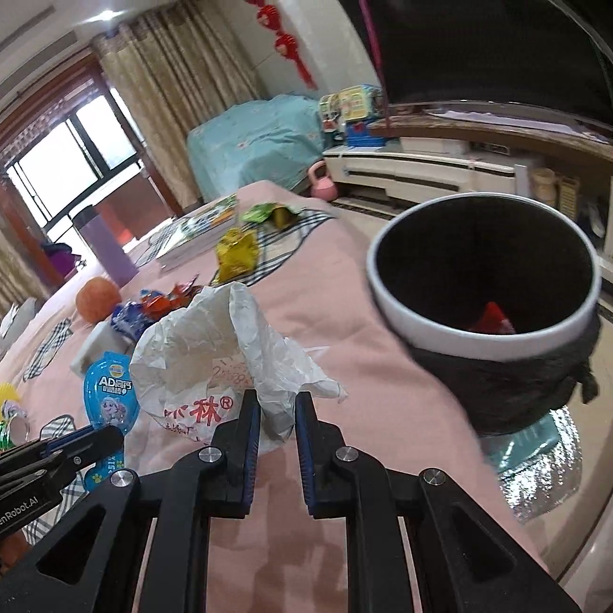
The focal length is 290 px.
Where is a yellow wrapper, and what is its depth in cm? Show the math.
Location: (237, 250)
Edges: (216, 255), (257, 259)
Size in pixels = √((257 - 216)² + (259 - 255)²) = 41 px
True size ≈ 5.0 cm
Depth = focal length · true size / size in pixels = 290 · 5.0 / 41 = 35.4 cm
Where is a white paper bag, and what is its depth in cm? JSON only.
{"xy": [195, 362], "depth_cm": 12.8}
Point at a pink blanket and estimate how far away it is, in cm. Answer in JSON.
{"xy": [279, 558], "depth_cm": 11.7}
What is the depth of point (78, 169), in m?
2.87
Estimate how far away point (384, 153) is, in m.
1.09
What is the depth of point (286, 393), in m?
0.11
